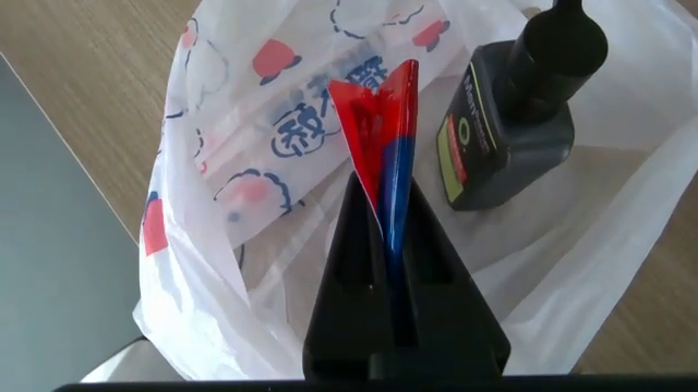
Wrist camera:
At what distance from the camera does point (x=237, y=229) appear? Answer in m. Digits only. Answer: 0.220
Checking: how far is point (x=337, y=49) from my camera right now? Answer in m. Digits only. Answer: 0.237
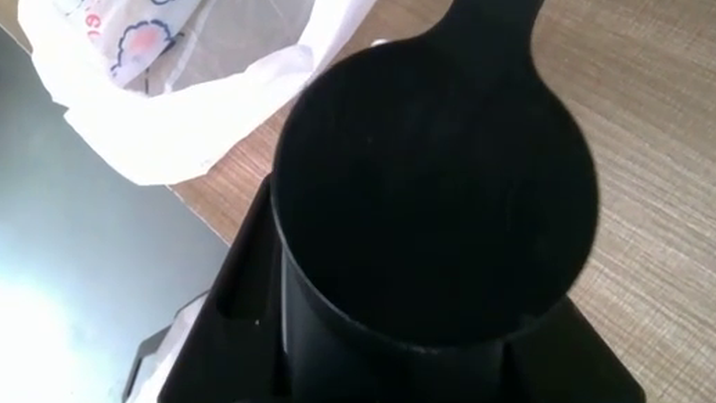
At what distance from the camera does point (x=162, y=154) appear? Answer in m. Digits only. Answer: 0.306
Checking: how far is point (x=169, y=122) from my camera right now? Answer in m. Digits only. Answer: 0.277
